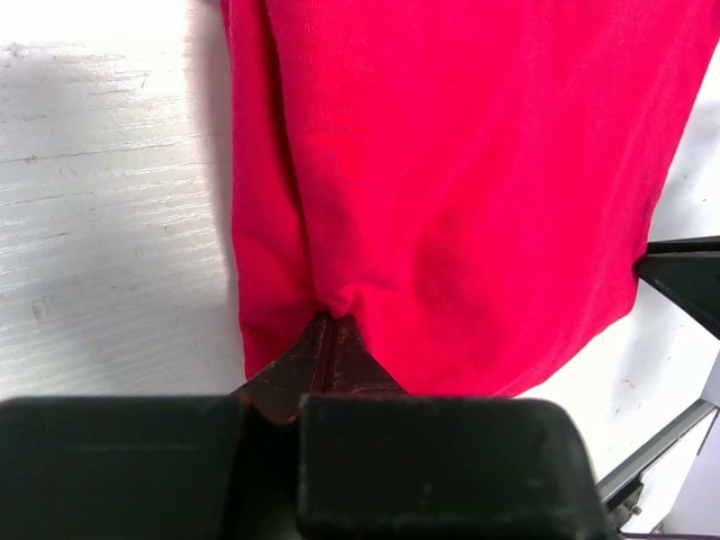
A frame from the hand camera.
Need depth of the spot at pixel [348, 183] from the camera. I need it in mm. 128 mm
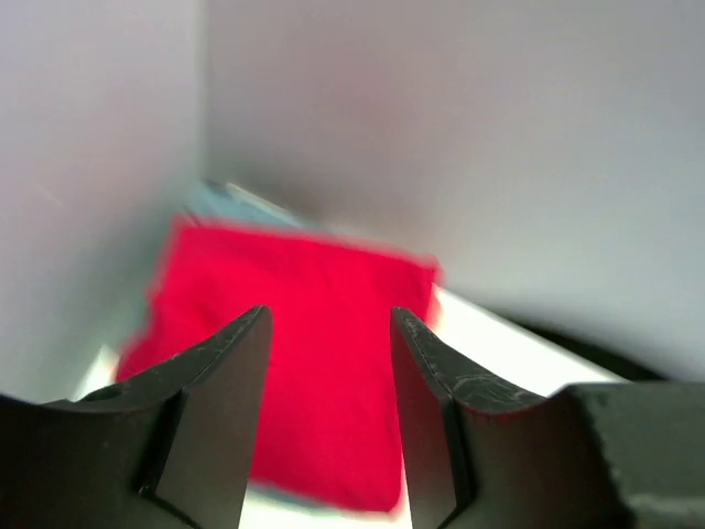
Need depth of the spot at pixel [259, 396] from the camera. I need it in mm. 133 mm
